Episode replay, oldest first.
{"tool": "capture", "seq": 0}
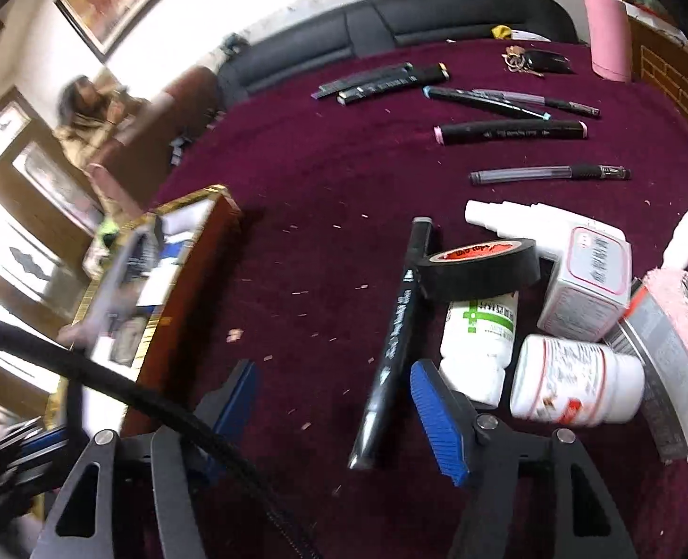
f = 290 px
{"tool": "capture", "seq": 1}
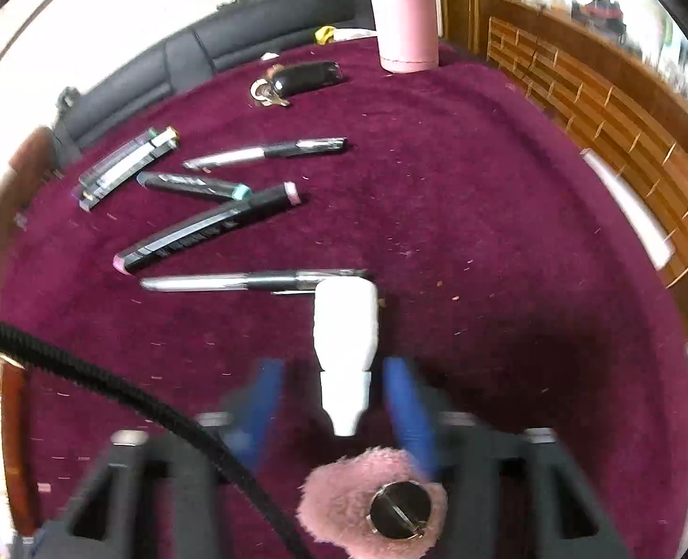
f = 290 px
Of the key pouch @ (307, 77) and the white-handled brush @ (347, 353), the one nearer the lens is the white-handled brush.
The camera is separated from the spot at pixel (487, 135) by 0.190 metres.
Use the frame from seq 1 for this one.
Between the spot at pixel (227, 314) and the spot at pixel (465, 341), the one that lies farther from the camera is the spot at pixel (227, 314).
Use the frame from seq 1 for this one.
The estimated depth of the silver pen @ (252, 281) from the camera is 0.152 metres.
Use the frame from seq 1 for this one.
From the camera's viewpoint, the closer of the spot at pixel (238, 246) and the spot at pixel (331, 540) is the spot at pixel (331, 540).
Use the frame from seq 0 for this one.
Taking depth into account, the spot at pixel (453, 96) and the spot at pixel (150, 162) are 1.338 metres apart.
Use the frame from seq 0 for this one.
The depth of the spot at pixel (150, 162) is 1.050 metres.
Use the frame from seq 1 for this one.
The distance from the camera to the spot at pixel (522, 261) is 0.140 metres.
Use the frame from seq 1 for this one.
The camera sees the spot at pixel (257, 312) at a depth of 0.151 metres.
